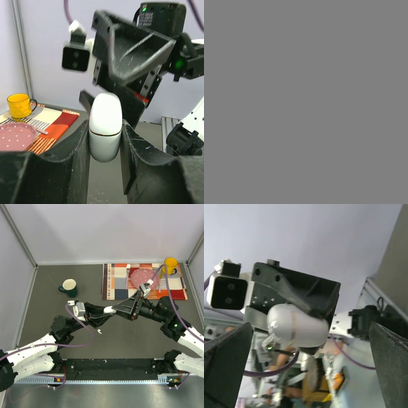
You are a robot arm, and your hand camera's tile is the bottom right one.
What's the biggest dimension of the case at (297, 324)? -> 4.4 centimetres
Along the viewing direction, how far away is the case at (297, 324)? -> 13.8 centimetres
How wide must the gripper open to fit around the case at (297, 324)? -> 2.9 centimetres
